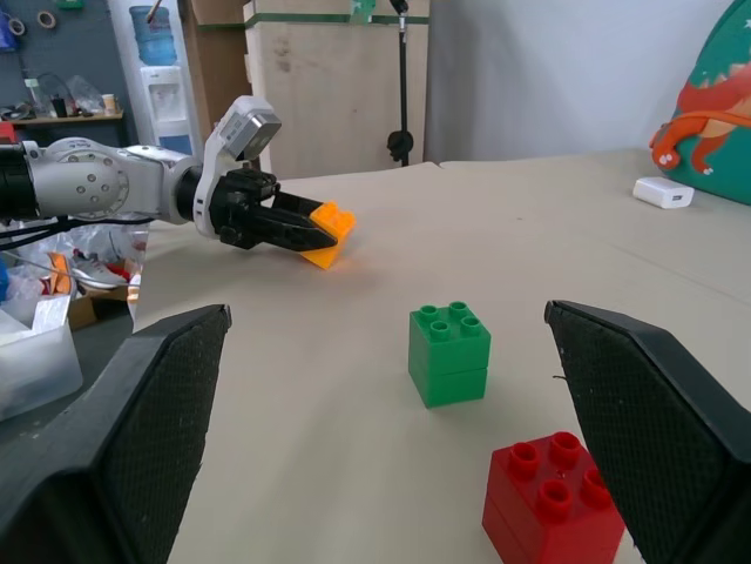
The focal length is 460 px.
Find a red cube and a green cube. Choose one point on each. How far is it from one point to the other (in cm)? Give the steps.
Red cube: pixel (552, 514), depth ≈ 13.3 cm
Green cube: pixel (450, 341), depth ≈ 21.8 cm
Difference in the image plane ≈ 4.2 cm
Depth difference = 21.8 − 13.3 = 8.5 cm
Distance = √(difference in the image plane² + depth difference²) = √(4.2² + 8.5²) = 9.5 cm
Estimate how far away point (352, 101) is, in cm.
112.8
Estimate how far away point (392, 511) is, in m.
0.177
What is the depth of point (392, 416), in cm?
22.6
